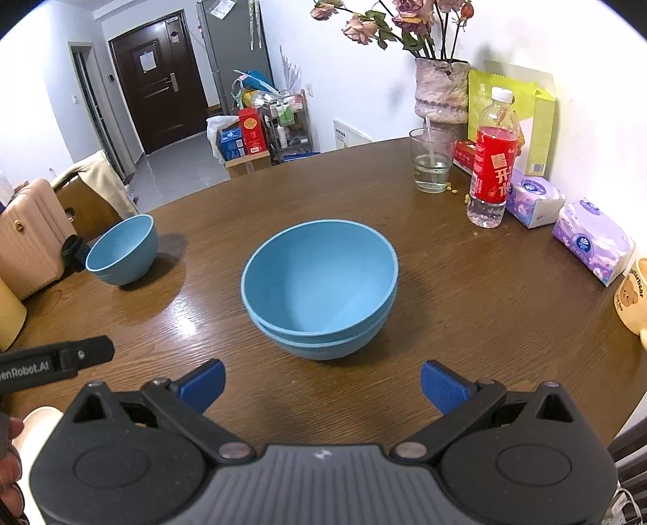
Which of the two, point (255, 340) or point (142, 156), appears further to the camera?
point (142, 156)

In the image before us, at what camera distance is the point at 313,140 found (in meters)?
1.929

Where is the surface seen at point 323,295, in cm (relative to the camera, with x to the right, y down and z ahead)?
(-0.2, 0.5, 35.3)

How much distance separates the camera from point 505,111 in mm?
294

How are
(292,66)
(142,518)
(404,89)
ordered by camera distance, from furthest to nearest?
(292,66) > (404,89) > (142,518)

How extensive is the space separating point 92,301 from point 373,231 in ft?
1.646

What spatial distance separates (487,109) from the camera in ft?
1.022

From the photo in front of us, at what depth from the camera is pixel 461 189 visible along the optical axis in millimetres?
508

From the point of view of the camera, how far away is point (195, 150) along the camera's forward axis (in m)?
3.287

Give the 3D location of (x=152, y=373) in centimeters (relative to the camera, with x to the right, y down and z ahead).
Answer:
(-21.4, 10.2, 32.0)

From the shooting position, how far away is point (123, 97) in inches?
117.73

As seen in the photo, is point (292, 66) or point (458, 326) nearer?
point (458, 326)

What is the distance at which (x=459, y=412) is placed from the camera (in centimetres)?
6.9

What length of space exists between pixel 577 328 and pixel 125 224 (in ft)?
2.431

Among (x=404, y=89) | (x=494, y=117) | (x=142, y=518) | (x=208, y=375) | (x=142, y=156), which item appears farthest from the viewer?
(x=142, y=156)

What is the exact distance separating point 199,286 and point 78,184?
2.026 ft

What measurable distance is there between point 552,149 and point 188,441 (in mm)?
631

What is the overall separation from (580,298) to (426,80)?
50.8 centimetres

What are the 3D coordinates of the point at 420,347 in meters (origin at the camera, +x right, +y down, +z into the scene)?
(0.101, 0.060, 0.306)

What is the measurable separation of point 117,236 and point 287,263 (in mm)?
380

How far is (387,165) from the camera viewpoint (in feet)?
1.982

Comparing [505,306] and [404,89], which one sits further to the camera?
[404,89]

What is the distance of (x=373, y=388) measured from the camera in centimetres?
28.2
